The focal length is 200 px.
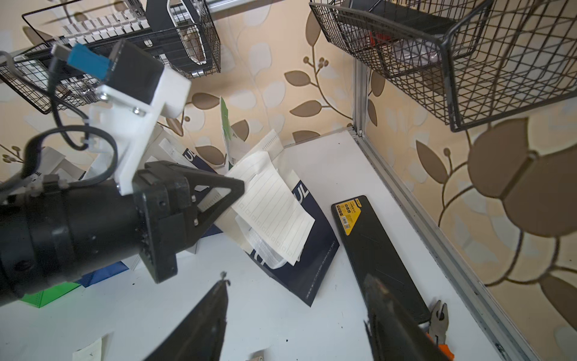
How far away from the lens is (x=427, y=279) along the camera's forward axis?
14.79 inches

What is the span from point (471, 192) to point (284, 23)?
54.5 cm

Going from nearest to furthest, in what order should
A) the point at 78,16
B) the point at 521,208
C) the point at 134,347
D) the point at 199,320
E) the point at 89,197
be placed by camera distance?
the point at 199,320
the point at 89,197
the point at 521,208
the point at 134,347
the point at 78,16

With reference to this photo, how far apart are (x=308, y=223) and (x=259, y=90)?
0.458 m

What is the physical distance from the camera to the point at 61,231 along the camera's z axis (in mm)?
117

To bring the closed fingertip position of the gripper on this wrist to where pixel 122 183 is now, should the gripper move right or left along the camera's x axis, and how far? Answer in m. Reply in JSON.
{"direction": "left", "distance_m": 0.118}

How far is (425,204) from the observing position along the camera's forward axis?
0.444 meters

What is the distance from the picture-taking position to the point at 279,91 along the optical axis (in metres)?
0.637

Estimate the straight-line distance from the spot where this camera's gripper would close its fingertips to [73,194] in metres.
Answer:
0.153

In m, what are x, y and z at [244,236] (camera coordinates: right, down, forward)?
(-0.063, 0.072, 0.264)

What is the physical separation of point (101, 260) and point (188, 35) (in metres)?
0.396

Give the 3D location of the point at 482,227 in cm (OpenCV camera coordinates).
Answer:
(29.6, 7.4, 31.5)

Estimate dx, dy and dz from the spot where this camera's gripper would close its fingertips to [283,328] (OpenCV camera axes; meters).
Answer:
(-0.018, 0.205, 0.271)

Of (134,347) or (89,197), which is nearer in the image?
(89,197)

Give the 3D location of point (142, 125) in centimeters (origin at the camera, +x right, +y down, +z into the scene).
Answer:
(-11.3, -3.5, 15.1)

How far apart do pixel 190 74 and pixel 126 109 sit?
0.325 metres

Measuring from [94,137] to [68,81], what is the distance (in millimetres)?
404

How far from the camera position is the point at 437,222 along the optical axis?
41.9cm

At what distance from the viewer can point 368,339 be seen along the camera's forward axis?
0.332 meters

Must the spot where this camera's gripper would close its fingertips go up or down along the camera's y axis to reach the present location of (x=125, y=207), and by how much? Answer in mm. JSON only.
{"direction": "up", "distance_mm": 31}

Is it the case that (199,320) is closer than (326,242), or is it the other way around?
(199,320)

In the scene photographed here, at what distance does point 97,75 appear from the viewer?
139 mm

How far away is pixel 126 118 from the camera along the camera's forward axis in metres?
0.149

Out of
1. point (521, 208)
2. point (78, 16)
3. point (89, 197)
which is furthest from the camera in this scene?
point (78, 16)

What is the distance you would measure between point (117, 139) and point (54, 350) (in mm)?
596

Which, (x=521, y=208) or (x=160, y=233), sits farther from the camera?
(x=521, y=208)

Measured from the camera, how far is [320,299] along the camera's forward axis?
384mm
